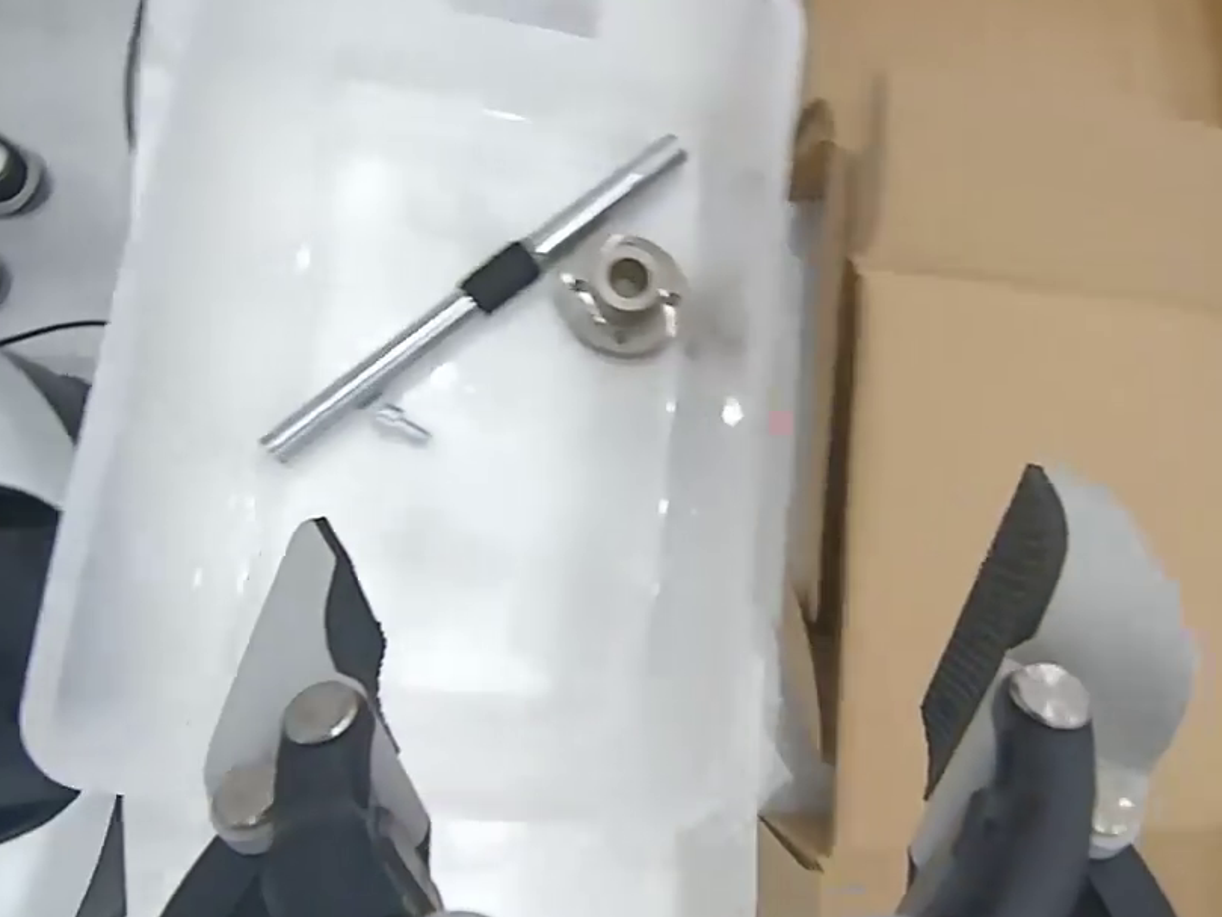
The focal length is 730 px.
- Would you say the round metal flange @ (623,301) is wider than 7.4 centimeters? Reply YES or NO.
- NO.
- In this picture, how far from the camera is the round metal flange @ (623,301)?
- The camera sees the round metal flange @ (623,301) at a depth of 12.2 inches.
